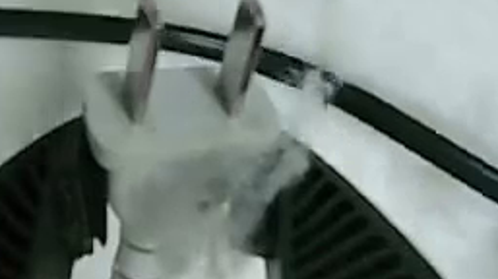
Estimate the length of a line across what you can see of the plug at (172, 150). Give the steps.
Actual size ≈ 2.5 cm
Endpoints: (98, 161), (283, 135)
Apparent size = sqrt((283 - 98)^2 + (161 - 135)^2) = 187 px
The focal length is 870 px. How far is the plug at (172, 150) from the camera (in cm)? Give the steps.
Distance = focal length * actual size / apparent size = 870 * 2.5 / 187 = 11.6 cm
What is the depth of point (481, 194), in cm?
15.0
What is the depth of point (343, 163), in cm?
15.6
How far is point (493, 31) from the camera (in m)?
0.15
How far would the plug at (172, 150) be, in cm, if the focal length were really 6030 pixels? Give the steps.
Distance = focal length * actual size / apparent size = 6030 * 2.5 / 187 = 80.6 cm
